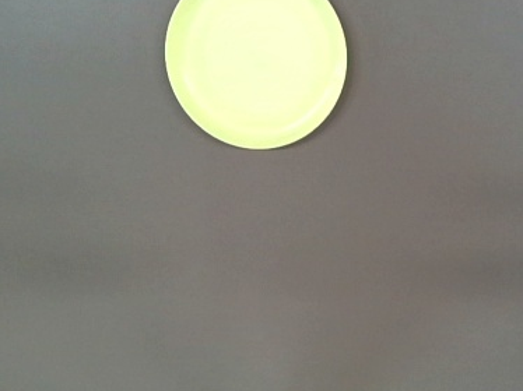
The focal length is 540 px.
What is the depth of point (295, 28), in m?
0.553
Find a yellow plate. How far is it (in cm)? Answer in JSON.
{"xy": [255, 35], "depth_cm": 55.6}
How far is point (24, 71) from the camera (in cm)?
57.2
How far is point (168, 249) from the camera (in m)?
0.635
